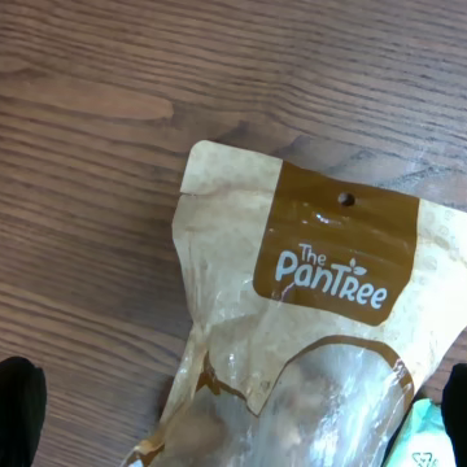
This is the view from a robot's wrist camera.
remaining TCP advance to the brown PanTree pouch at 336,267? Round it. about 9 cm
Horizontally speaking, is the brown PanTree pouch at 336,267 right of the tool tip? yes
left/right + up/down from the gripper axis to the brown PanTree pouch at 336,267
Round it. right by 4 cm and down by 2 cm
